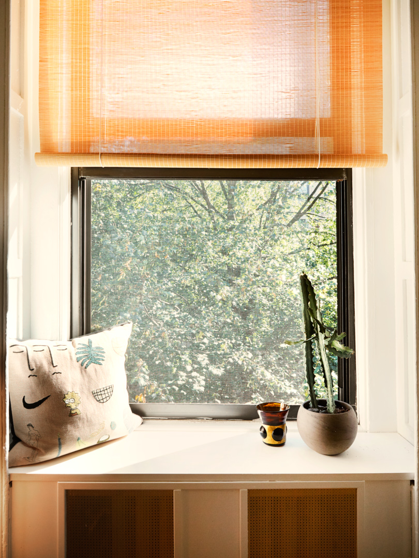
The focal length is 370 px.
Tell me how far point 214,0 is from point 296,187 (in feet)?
2.54

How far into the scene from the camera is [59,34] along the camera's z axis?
4.72 ft

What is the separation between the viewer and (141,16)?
1433 millimetres

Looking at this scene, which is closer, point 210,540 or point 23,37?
point 210,540

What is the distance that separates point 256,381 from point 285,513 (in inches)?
19.6

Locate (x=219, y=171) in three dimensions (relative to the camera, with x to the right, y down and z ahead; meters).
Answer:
(0.04, -0.44, 1.54)

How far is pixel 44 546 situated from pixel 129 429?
16.6 inches

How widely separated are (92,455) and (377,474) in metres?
0.92

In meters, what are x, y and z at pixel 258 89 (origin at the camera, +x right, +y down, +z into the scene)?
(0.19, -0.73, 1.45)

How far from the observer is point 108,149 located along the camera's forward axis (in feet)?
4.74

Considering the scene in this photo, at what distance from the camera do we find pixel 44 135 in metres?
1.46

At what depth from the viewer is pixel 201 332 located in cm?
156

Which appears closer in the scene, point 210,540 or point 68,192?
point 210,540

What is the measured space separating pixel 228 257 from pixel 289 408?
67 centimetres

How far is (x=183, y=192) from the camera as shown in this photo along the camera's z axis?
1562mm

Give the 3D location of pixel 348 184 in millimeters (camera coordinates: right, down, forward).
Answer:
(571, -388, 1542)

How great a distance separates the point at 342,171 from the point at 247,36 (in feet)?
2.10

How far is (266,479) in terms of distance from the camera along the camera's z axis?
115cm

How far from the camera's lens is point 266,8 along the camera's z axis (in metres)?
1.43

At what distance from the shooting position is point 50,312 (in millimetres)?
1512

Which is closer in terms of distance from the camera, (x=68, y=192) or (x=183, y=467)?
(x=183, y=467)
